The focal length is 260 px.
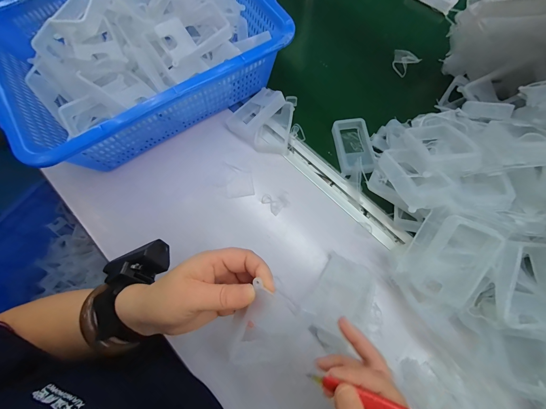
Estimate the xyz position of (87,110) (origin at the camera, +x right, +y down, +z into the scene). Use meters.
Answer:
(-0.262, -0.133, 0.366)

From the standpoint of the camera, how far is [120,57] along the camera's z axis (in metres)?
0.339

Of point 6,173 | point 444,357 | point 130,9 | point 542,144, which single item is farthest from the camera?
point 6,173

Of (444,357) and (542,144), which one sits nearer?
(542,144)

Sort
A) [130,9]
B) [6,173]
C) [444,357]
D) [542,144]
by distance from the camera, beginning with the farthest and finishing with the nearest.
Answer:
[6,173]
[130,9]
[444,357]
[542,144]

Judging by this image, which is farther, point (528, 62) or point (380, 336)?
point (528, 62)

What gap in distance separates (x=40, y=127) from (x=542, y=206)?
2.038ft

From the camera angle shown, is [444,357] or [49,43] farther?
[49,43]

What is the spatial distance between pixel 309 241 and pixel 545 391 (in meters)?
0.272

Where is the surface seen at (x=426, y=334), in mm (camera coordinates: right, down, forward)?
(191, 161, 320)

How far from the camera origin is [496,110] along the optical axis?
0.338 metres

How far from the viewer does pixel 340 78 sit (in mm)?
1017

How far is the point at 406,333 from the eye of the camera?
33.5 cm

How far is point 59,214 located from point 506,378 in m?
1.337

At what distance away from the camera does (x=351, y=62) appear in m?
0.967

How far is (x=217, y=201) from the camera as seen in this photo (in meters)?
0.405

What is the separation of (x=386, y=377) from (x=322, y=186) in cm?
25.9

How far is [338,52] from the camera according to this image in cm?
96.4

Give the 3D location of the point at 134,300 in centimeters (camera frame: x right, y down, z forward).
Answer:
(-12.1, 8.4, 22.6)

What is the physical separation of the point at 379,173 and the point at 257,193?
177 millimetres

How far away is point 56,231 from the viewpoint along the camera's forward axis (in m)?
1.027

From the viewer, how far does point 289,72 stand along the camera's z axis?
1060 mm

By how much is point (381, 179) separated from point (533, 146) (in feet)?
0.486
